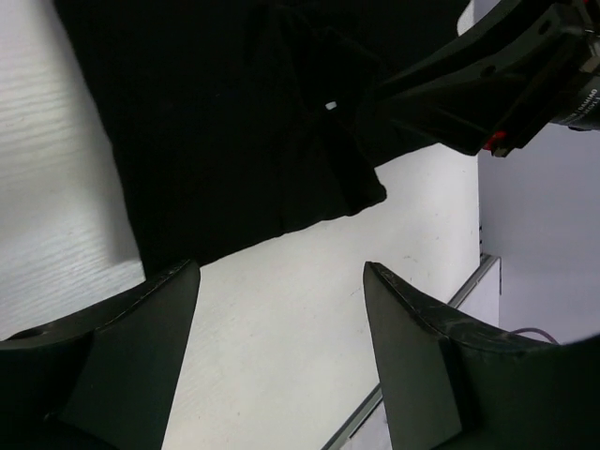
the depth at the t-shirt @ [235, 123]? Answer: 9.4 inches
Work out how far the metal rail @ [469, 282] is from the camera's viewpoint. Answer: 26.1 inches
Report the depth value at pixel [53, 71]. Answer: 7.7 inches
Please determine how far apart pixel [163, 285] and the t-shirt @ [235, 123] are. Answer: 6.0 inches
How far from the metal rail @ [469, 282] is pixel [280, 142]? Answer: 21.2 inches
